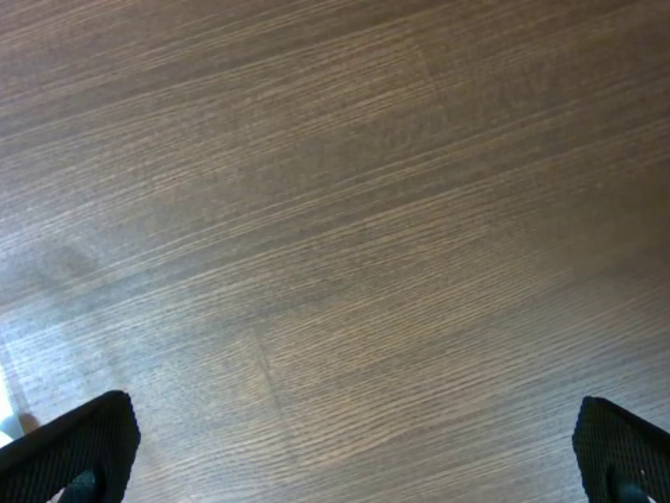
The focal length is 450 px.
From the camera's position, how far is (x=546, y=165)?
0.966 ft

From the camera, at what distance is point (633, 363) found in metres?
0.29

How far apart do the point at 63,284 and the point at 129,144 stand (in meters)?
0.10

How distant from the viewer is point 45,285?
1.008ft

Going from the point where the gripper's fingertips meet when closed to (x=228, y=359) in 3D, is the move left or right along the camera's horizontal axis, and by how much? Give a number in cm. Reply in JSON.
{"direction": "left", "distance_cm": 7.4}

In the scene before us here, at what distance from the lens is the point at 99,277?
1.003 feet

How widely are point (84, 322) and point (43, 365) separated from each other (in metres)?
0.04

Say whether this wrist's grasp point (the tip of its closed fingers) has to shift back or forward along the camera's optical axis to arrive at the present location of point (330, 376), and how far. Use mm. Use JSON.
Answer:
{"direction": "forward", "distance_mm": 202}

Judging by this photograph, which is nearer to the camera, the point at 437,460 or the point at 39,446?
the point at 39,446

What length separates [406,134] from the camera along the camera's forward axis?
299mm

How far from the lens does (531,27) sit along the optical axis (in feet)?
0.98

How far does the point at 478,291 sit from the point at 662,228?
5.13 inches

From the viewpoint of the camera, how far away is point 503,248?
294 millimetres

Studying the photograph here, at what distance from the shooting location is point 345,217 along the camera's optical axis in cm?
29.9

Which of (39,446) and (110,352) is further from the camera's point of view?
(110,352)

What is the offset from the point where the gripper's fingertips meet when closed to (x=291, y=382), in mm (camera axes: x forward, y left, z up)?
(203, 32, -51)

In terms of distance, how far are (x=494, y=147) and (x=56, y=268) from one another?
0.30 m

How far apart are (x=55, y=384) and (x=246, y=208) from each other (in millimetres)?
171

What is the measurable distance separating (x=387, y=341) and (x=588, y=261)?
0.14 meters

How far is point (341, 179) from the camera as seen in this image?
0.986 ft

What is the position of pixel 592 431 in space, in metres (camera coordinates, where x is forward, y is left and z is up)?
(0.086, -0.051, -0.035)

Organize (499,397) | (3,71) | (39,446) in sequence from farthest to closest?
(3,71) → (499,397) → (39,446)

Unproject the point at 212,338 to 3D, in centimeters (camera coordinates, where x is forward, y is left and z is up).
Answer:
(30.1, 8.0, -5.7)

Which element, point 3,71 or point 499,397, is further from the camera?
point 3,71

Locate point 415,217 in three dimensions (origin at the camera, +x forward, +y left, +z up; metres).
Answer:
(0.297, -0.053, 0.023)

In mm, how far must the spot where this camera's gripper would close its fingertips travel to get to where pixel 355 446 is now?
220

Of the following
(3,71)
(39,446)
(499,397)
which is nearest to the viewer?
(39,446)
